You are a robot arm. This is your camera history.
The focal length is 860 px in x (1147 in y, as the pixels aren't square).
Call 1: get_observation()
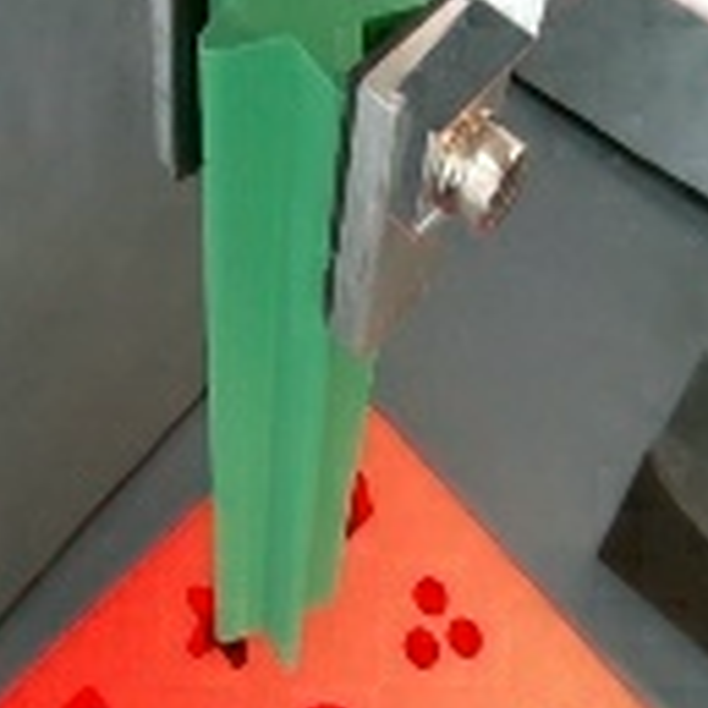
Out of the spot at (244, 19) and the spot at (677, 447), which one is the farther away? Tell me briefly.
The spot at (677, 447), by depth.

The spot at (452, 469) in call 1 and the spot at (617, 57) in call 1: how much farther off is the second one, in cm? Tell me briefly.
About 13.6 centimetres.

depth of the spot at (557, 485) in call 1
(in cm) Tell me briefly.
Looks like 49.7 centimetres.

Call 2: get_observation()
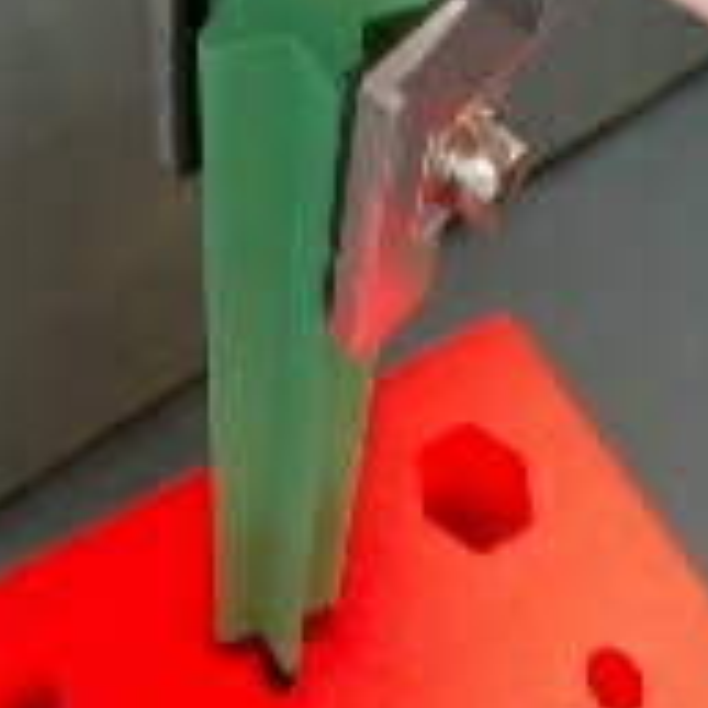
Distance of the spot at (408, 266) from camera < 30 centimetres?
yep

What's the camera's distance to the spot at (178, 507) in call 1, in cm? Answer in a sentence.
It's about 46.5 centimetres away.

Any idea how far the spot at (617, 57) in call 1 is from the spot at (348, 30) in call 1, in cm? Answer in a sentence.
I get 55.4 centimetres.

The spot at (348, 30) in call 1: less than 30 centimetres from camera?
yep

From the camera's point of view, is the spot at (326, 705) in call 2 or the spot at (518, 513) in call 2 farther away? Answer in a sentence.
The spot at (518, 513) in call 2 is deeper.

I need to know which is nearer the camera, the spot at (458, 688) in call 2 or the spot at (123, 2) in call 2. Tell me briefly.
The spot at (458, 688) in call 2.

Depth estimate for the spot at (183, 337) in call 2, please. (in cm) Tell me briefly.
Approximately 33.5 centimetres.

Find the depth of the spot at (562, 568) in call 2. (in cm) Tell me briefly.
Looks like 25.9 centimetres.

